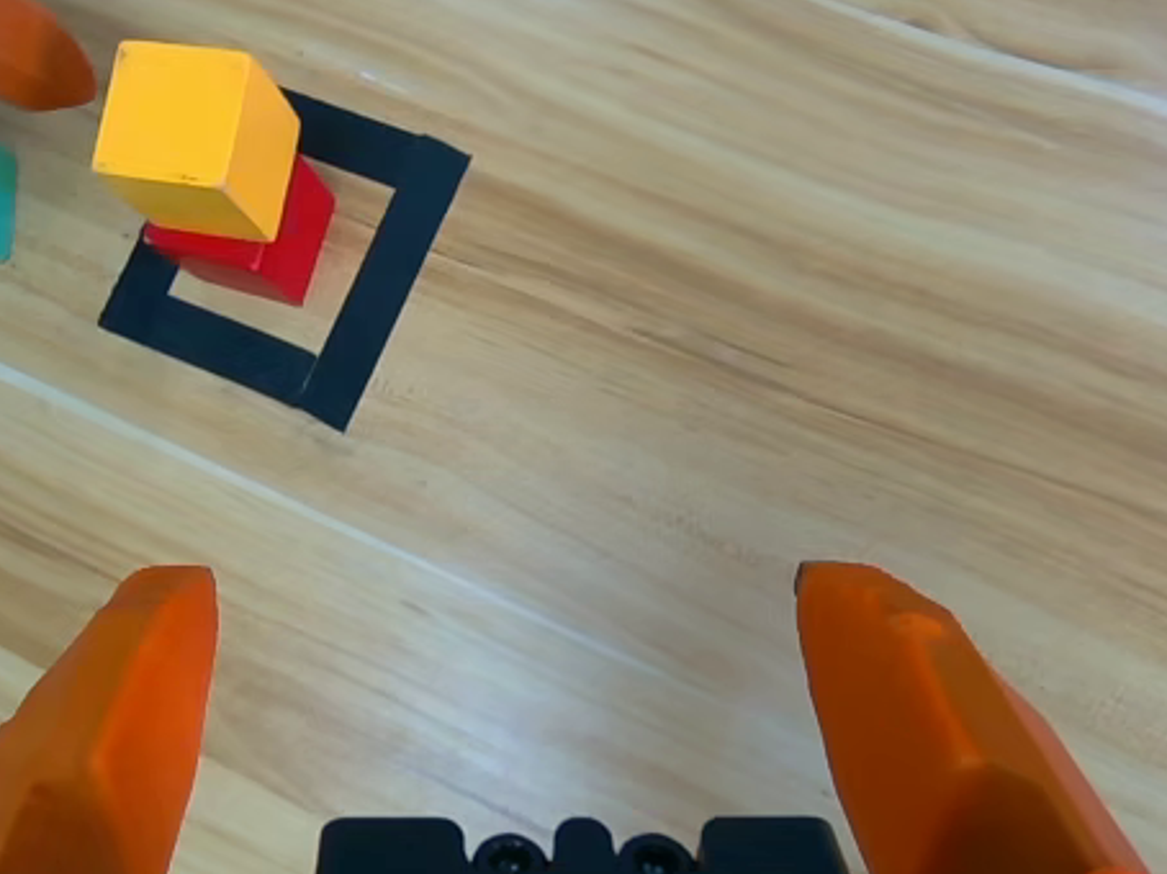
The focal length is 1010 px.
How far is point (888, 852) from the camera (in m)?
0.117
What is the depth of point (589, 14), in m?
0.333
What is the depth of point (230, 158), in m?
0.266
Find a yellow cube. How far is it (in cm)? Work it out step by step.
Location: (196, 142)
Opposite edges: (104, 120), (295, 158)
Apparent size = sqrt((295 - 104)^2 + (158 - 120)^2) = 195 px
True size ≈ 5.3 cm
Depth = focal length * true size / apparent size = 1010 * 5.3 / 195 = 27.5 cm
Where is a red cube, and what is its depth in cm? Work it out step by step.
Location: (276, 271)
Opposite edges: (199, 277), (331, 215)
Apparent size = sqrt((331 - 199)^2 + (277 - 215)^2) = 146 px
True size ≈ 4.8 cm
Depth = focal length * true size / apparent size = 1010 * 4.8 / 146 = 33.2 cm
